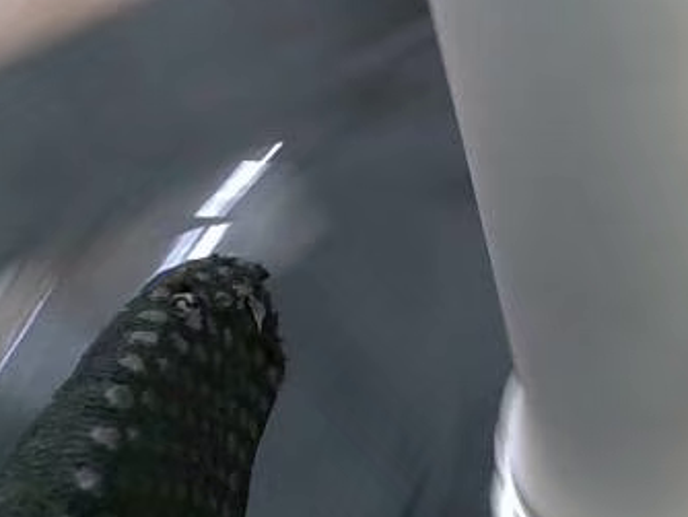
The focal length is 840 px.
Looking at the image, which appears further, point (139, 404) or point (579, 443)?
point (579, 443)

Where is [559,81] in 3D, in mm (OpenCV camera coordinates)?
(19, -16, 72)

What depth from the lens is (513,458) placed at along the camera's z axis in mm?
117

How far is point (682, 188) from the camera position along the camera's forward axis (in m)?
0.07

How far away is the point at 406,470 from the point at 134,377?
137 millimetres

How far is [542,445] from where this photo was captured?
105 millimetres

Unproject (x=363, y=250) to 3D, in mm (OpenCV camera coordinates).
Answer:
(7, -3, 263)

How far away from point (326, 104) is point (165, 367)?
0.875 ft

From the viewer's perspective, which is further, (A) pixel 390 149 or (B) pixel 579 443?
(A) pixel 390 149

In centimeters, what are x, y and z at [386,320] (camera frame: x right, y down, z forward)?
(1.3, 1.8, 23.9)

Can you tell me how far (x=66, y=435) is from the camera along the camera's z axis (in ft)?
0.23

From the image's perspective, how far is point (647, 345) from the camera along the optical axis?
8.6 centimetres

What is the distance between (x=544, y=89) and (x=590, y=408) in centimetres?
4.1

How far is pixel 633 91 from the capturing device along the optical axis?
0.229ft

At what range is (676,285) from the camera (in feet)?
0.26

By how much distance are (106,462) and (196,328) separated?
20mm

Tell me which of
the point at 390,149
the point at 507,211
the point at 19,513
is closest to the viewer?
the point at 19,513

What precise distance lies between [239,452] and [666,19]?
0.06 metres

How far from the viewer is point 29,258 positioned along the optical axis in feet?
0.96

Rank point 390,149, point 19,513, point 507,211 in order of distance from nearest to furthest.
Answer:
point 19,513, point 507,211, point 390,149

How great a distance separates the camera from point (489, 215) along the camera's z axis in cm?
9.4

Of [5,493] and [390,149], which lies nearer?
[5,493]
